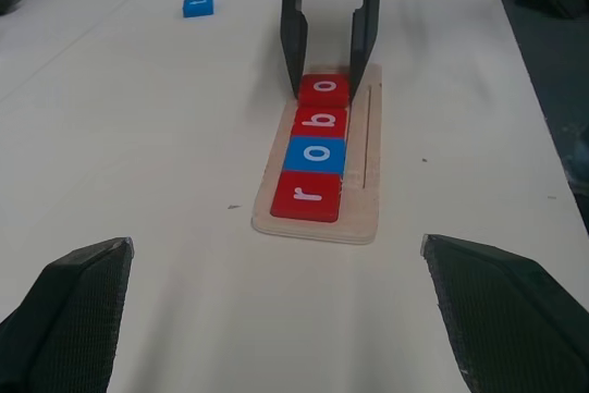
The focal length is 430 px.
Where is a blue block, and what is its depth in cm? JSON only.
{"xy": [198, 5], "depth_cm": 47.4}
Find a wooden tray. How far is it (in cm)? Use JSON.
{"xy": [370, 155], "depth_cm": 27.8}
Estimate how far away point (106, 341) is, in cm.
8.4
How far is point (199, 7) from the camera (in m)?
0.475
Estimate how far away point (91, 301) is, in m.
0.078
